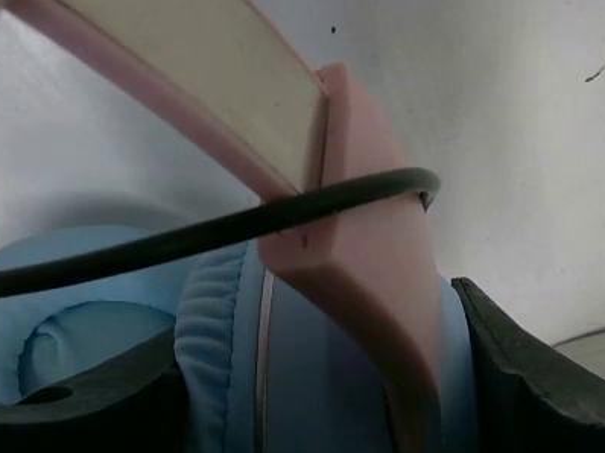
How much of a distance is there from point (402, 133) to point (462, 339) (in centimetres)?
8.6

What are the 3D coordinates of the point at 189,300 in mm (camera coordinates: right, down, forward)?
(-19, 13, 108)

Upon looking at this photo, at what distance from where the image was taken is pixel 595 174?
19.3cm

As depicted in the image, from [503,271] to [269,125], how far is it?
0.180 meters

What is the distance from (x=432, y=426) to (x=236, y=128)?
5.5cm

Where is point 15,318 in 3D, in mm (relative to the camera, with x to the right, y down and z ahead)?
(-71, 23, 160)

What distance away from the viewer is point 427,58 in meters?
0.157

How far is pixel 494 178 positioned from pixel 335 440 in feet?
0.410

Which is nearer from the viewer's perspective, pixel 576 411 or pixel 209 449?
pixel 576 411

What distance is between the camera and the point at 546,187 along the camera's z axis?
0.195 meters

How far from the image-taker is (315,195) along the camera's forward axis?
0.073 metres

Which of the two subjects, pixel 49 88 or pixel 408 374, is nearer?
pixel 408 374

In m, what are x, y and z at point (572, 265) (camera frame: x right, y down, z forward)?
(0.108, 0.016, 0.228)

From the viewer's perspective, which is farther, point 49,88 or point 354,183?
point 49,88

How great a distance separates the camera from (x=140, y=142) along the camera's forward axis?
0.554 ft

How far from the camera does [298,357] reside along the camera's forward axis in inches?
3.75

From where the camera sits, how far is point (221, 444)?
90 millimetres

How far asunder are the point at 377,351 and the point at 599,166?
14.6 cm

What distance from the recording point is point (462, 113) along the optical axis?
17.0 cm

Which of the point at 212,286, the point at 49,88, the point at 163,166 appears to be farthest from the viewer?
the point at 163,166

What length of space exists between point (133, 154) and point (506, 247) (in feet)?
0.437

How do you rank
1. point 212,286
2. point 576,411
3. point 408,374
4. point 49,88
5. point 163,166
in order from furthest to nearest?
point 163,166
point 49,88
point 212,286
point 408,374
point 576,411

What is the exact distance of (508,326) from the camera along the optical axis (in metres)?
0.104
